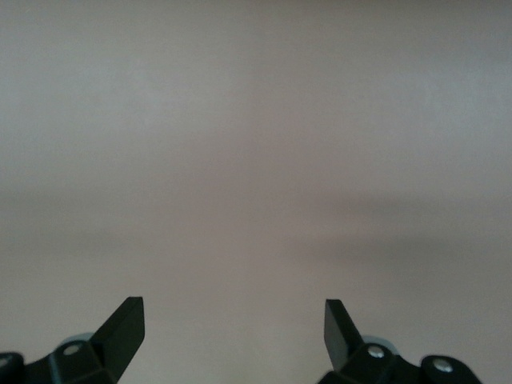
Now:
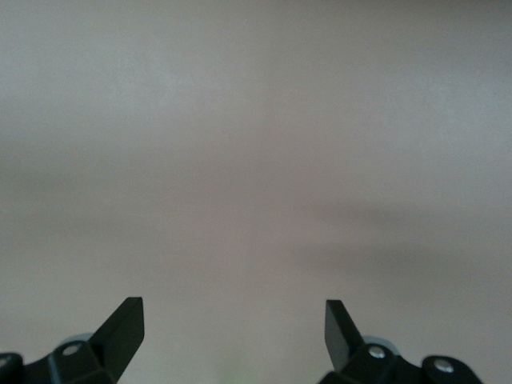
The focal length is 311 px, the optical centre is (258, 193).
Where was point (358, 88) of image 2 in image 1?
[343, 91]
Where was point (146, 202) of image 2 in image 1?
[140, 221]
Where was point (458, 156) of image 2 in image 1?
[451, 151]
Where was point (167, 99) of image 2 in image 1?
[152, 117]
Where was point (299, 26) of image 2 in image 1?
[279, 34]
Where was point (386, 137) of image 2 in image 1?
[375, 137]
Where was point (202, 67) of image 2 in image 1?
[184, 82]
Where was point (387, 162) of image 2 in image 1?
[379, 162]
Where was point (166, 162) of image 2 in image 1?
[156, 180]
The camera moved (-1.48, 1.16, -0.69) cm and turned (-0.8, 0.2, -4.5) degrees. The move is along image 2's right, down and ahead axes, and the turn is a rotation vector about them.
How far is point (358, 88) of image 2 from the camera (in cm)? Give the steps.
Match in image 1: (343, 91)
Lens distortion: small
Corrected for the turn = (343, 91) rotated by (0.8, -0.2, 4.5) degrees = (350, 93)
Disparity in x = 350 - 358 = -8 px, too small to triangulate
Estimated depth ≈ 52.5 cm
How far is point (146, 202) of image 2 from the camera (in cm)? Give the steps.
Match in image 1: (140, 221)
Lens distortion: small
Corrected for the turn = (140, 221) rotated by (0.8, -0.2, 4.5) degrees = (137, 207)
Disparity in x = 137 - 146 = -9 px, too small to triangulate
Estimated depth ≈ 57.3 cm
